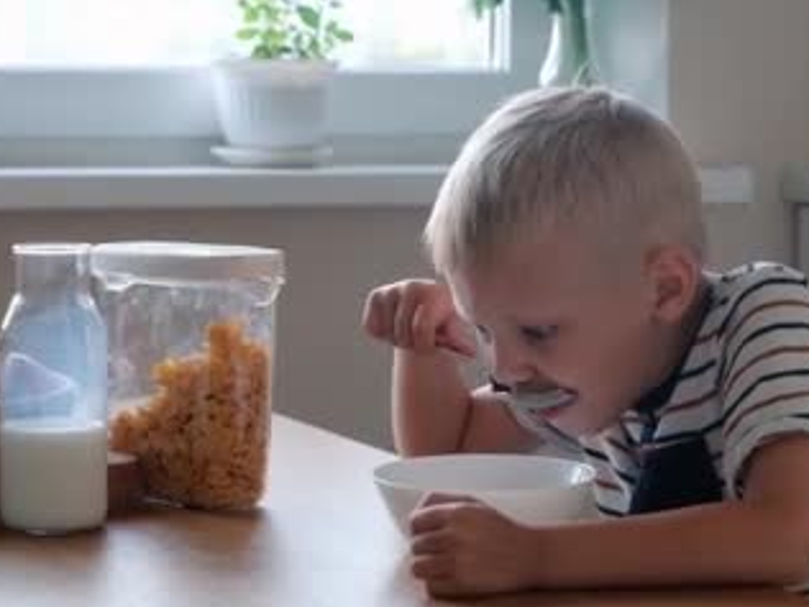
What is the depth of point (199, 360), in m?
2.285
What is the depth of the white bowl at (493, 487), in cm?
223.1
